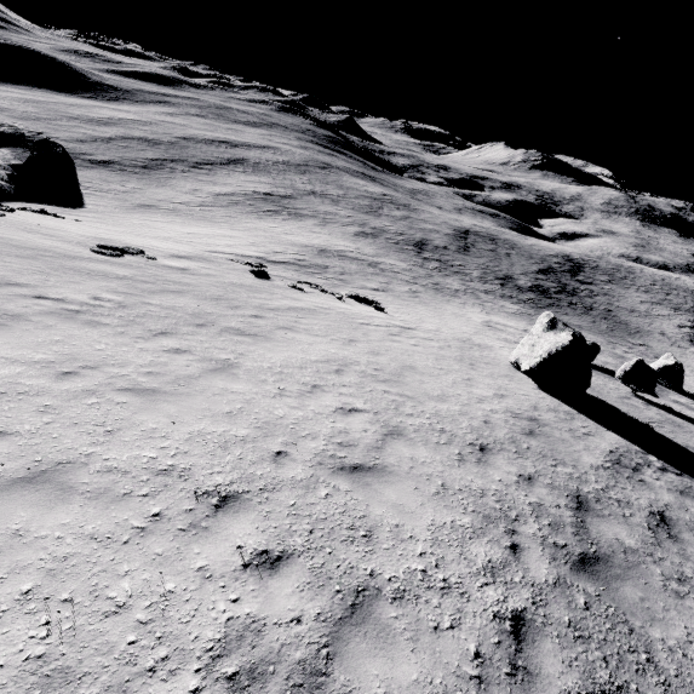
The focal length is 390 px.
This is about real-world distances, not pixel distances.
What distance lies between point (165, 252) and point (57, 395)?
15466mm

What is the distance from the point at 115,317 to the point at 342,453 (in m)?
6.90

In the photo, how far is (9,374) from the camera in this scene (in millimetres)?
6575

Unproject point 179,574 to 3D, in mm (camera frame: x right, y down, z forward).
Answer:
(-1798, 2459, 4224)

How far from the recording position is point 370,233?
4903 centimetres

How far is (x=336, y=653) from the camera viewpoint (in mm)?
3953

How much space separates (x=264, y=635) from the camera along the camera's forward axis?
392 cm

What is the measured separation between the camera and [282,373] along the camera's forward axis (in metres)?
9.45

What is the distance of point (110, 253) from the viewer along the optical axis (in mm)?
15894

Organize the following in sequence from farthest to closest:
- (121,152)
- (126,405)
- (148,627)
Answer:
1. (121,152)
2. (126,405)
3. (148,627)

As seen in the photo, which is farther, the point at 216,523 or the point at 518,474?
the point at 518,474

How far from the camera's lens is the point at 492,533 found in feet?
20.8

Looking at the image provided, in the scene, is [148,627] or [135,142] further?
[135,142]

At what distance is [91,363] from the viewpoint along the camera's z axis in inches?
300

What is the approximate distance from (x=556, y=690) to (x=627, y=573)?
10.6 ft

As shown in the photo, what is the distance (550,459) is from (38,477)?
9.80m

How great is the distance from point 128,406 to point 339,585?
4538 mm

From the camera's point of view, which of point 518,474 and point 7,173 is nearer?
point 518,474

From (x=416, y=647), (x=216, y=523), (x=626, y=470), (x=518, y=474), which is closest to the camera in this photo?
(x=416, y=647)

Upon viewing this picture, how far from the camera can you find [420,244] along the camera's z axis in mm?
50827

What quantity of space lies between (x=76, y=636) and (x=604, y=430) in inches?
527

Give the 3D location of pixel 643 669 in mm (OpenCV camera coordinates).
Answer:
(3899, 4222, 4967)

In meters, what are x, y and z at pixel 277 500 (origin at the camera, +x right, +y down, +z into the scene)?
(-0.99, 2.22, 5.61)
